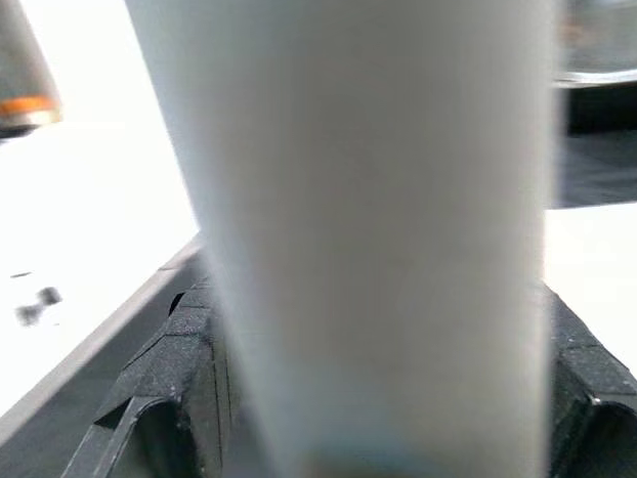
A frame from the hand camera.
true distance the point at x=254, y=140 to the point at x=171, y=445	4.7 cm
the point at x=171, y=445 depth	6.2 cm
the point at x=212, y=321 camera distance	6.7 cm
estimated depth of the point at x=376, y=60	4.9 cm
